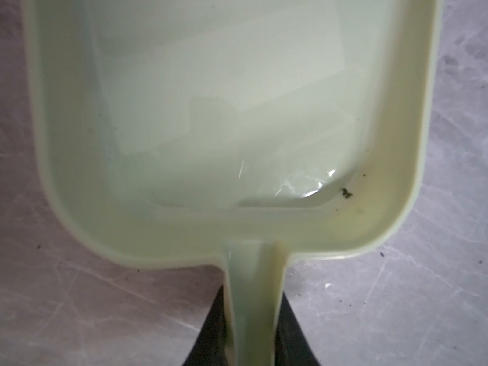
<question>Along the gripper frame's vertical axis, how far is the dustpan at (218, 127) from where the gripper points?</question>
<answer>Move 3 in up.</answer>
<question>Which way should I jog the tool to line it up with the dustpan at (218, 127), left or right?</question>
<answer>My answer: left.</answer>
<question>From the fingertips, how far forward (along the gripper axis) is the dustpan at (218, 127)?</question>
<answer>1 in more.</answer>
